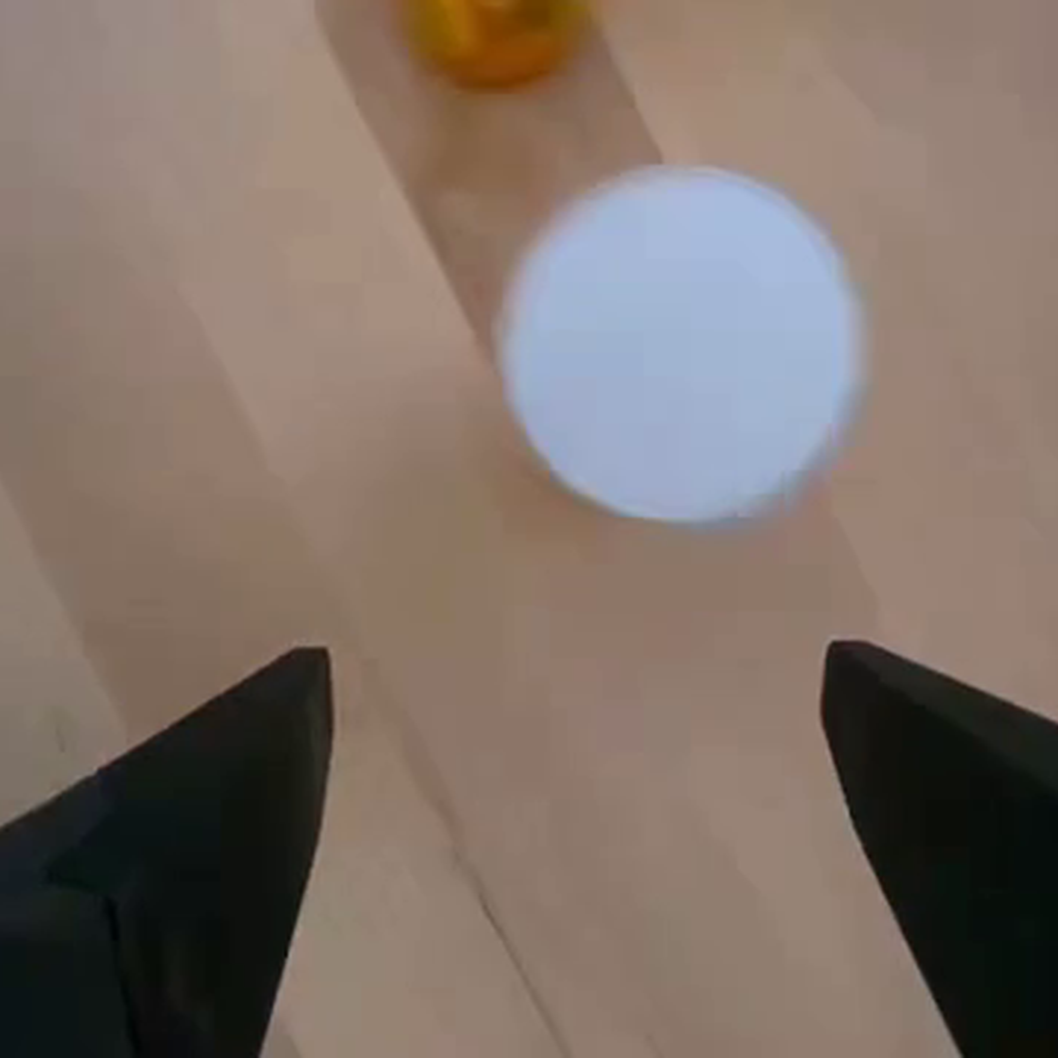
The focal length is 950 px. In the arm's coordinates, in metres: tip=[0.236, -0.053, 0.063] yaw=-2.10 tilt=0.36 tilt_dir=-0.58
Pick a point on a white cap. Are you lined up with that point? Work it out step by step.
White cap: at (683, 318)
Going straight down, the gripper lands at: (541, 619)
Offset right in the picture ≈ 0.014 m
Offset up in the picture ≈ 0.047 m
Picture right, in the arm's axes = (cos(yaw), sin(yaw)) = (cos(-2.10), sin(-2.10)) = (-0.505, -0.863)
Picture up, in the arm's axes = (-sin(yaw), cos(yaw)) = (0.863, -0.505)
Move = offset right × picture right + offset up × picture up = 0.014 × (-0.505, -0.863) + 0.047 × (0.863, -0.505) = (0.033, -0.036) m
New position = tip + move = (0.236, -0.053) + (0.033, -0.036) = (0.269, -0.089) m
Length of the move = √(0.033² + (-0.036)²) = 0.049 m
Lined up (within 0.02 m)? 0.049 ≥ 0.02, so no
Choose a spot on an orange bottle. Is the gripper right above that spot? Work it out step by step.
Orange bottle: at (480, 45)
Going straight down, the gripper lands at: (541, 619)
Offset right in the picture ≈ -0.014 m
Offset up in the picture ≈ 0.109 m
Picture right, in the arm's axes = (cos(yaw), sin(yaw)) = (cos(-2.10), sin(-2.10)) = (-0.505, -0.863)
Picture up, in the arm's axes = (-sin(yaw), cos(yaw)) = (0.863, -0.505)
Move = offset right × picture right + offset up × picture up = -0.014 × (-0.505, -0.863) + 0.109 × (0.863, -0.505) = (0.101, -0.043) m
New position = tip + move = (0.236, -0.053) + (0.101, -0.043) = (0.337, -0.096) m
Length of the move = √(0.101² + (-0.043)²) = 0.110 m
Lined up (within 0.02 m)? 0.110 ≥ 0.02, so no
